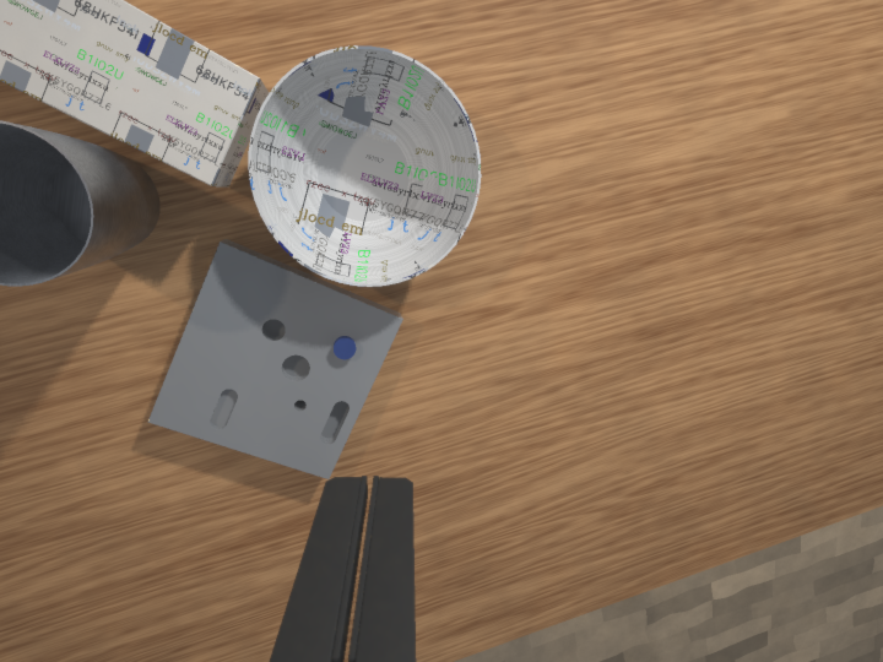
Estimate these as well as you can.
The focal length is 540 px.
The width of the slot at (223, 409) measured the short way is 0.013 metres.
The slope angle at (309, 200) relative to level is 44°.
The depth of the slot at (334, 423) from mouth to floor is 0.013 metres.
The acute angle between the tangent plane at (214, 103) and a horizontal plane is 0°.
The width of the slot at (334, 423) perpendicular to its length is 0.013 metres.
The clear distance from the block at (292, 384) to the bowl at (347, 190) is 0.024 metres.
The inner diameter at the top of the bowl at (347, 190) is 0.152 metres.
